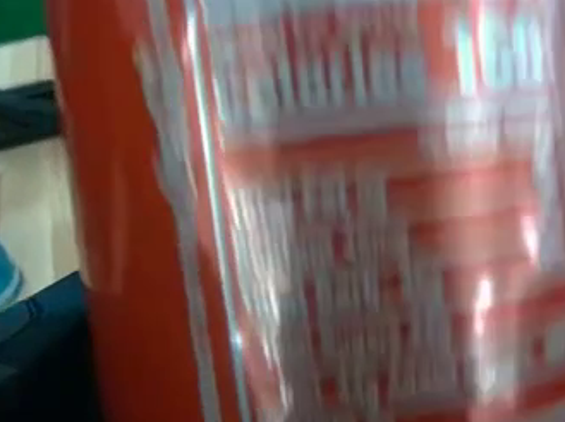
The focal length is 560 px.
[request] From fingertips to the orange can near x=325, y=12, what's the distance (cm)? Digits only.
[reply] 6.7
